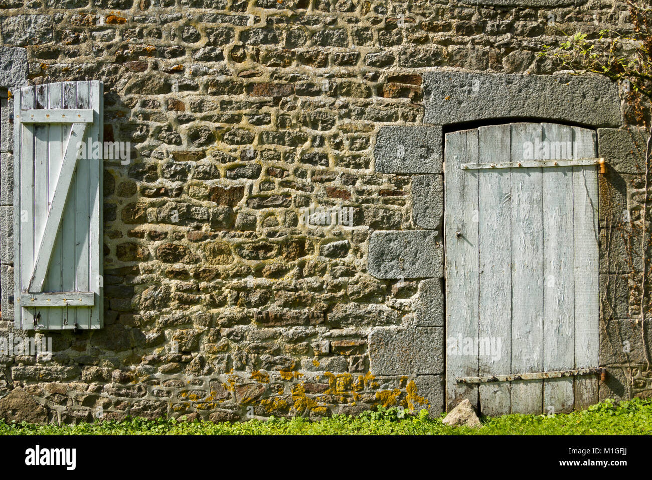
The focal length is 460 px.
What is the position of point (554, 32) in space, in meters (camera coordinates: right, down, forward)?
(1.81, -1.65, 3.63)

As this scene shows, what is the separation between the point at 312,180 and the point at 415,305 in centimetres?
125

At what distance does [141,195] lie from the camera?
3.52 meters

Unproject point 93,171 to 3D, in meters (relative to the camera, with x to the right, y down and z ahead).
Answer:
(-1.75, -0.52, 3.46)

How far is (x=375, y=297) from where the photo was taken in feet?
11.7

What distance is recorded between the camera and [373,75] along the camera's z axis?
11.8ft

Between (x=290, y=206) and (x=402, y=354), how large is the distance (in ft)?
4.69

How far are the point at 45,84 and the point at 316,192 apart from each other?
2193 millimetres

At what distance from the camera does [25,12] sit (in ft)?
11.5

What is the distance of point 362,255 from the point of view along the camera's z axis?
3.55 metres

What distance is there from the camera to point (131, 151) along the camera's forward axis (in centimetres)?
353

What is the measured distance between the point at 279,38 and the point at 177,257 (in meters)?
1.86

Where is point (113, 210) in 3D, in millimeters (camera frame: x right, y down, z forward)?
(-1635, -225, 3518)

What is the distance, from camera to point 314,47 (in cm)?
357

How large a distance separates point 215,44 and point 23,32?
1458mm

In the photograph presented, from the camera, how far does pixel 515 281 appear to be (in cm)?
358

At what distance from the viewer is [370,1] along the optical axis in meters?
3.59

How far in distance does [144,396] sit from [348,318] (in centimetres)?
167
